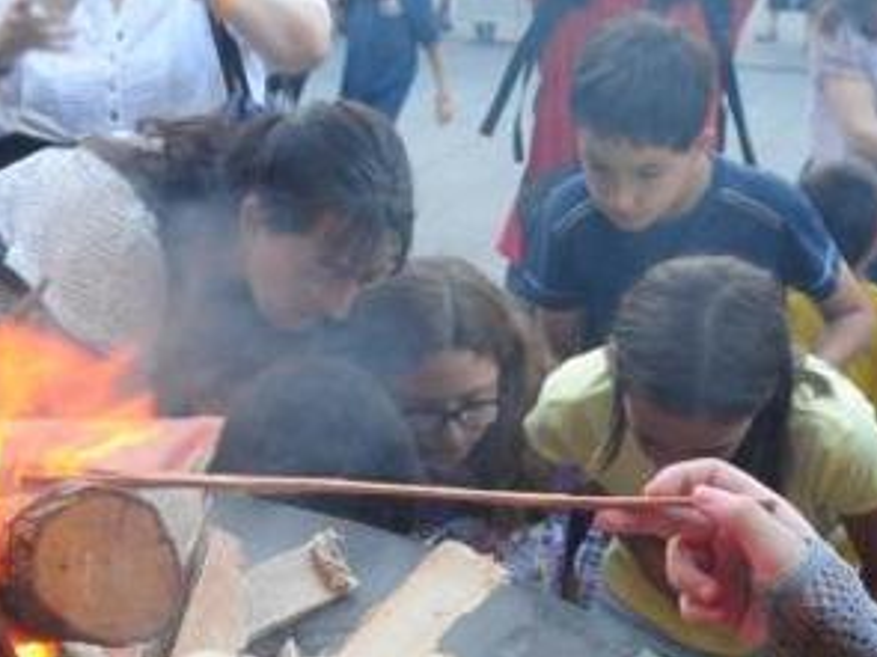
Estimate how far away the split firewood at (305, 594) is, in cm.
300.0
